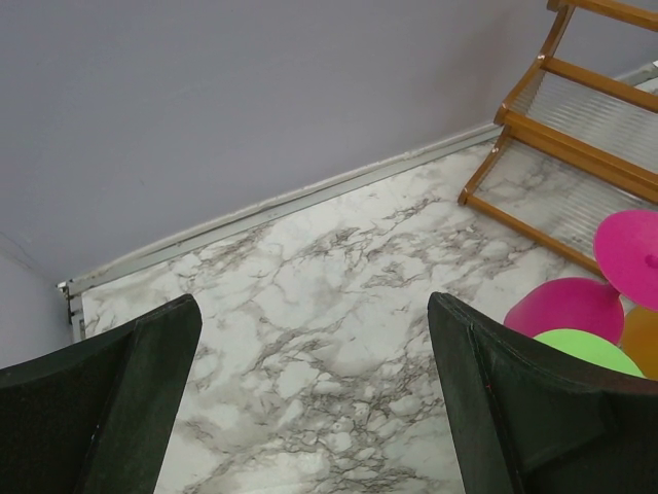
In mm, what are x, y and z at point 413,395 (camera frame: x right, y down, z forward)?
(103, 182, 512)

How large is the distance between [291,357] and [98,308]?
0.31 meters

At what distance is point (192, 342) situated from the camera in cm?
14.3

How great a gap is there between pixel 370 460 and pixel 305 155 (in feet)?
1.43

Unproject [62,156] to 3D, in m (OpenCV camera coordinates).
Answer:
(-0.321, -0.113, 0.473)

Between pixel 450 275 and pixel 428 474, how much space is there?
264mm

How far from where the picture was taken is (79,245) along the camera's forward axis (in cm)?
60.0

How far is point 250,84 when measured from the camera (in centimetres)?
49.4

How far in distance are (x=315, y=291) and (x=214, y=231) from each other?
0.20m

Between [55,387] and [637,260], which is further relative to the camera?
[637,260]

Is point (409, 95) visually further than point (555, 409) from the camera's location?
Yes

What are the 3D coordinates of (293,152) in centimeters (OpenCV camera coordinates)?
(-6.0, -15.2, 61.6)

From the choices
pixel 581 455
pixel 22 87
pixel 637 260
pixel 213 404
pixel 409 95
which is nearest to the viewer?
pixel 581 455

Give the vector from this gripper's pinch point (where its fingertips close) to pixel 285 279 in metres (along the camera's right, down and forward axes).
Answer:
(-0.064, 0.022, 0.454)

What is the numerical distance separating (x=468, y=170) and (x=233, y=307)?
44.0 centimetres

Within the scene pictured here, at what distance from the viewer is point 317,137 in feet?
2.00

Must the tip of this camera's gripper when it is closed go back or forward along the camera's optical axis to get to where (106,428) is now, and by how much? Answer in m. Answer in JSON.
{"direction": "back", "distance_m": 0.062}

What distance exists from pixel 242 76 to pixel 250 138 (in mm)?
97

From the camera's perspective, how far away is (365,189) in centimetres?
67.2

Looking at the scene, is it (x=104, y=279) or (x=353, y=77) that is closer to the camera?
(x=353, y=77)

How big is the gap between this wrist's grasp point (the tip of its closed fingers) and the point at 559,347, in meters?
0.16

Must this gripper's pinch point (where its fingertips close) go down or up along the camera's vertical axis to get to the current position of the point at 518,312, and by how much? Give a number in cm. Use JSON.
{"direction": "down", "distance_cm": 3.7}

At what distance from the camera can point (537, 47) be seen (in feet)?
2.06

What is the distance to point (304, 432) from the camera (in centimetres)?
50.0

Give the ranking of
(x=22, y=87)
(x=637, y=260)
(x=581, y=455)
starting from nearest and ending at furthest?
1. (x=581, y=455)
2. (x=637, y=260)
3. (x=22, y=87)

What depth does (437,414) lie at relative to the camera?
19.66 inches

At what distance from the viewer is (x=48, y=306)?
605 millimetres
